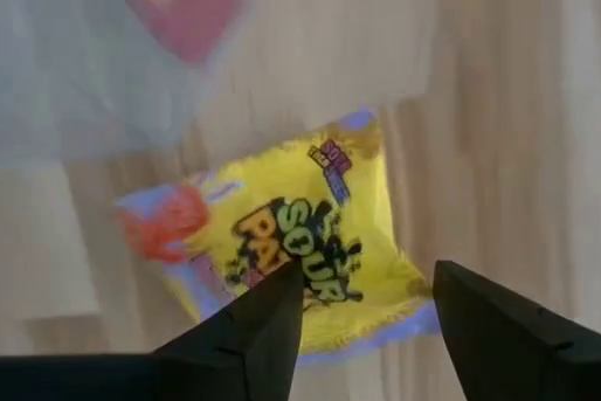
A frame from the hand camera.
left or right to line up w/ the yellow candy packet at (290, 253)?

Left

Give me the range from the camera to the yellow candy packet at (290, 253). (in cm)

Around 11cm

